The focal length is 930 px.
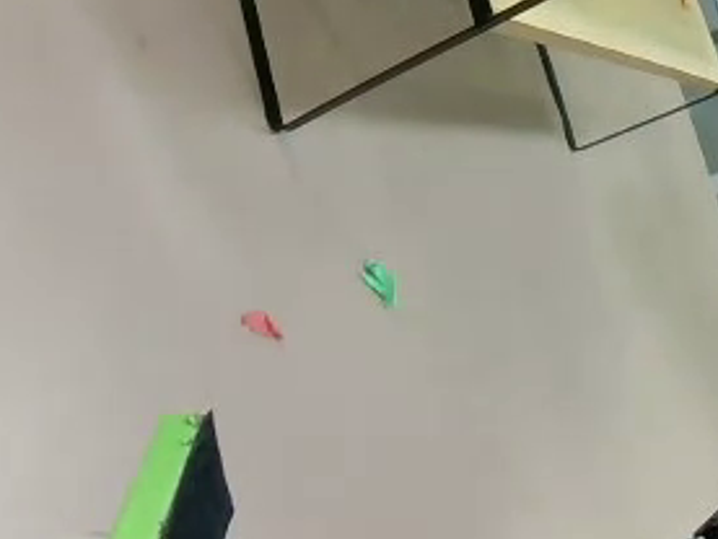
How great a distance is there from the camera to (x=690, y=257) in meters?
1.103

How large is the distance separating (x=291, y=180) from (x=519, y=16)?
178mm

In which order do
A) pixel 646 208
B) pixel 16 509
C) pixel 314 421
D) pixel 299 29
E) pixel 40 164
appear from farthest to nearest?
pixel 646 208
pixel 299 29
pixel 314 421
pixel 40 164
pixel 16 509

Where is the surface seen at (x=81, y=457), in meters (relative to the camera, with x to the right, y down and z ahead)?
(-0.127, 0.087, 0.411)

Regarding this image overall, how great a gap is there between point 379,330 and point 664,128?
2.438 ft

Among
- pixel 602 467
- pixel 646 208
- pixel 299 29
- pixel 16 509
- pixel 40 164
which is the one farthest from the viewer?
pixel 646 208

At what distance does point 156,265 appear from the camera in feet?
1.578

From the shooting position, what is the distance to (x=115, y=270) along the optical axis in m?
0.459

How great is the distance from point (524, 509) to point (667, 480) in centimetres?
27.2

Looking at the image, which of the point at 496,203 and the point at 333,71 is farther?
the point at 496,203

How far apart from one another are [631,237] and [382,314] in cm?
46.6

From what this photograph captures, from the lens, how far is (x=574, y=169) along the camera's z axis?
3.011 feet

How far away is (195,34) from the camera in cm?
55.6

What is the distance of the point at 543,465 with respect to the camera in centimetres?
69.6

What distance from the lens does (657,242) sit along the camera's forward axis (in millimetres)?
1029

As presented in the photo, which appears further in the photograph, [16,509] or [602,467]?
[602,467]

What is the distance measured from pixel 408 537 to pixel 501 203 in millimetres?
322

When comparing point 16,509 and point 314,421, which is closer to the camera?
point 16,509

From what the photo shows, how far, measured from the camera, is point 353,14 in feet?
2.281

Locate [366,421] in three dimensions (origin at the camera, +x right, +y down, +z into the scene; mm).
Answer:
(4, 93, 565)

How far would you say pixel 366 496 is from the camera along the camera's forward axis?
545 millimetres

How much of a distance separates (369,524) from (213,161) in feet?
0.755

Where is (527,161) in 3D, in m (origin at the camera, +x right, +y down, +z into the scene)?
(0.154, -0.098, 0.841)
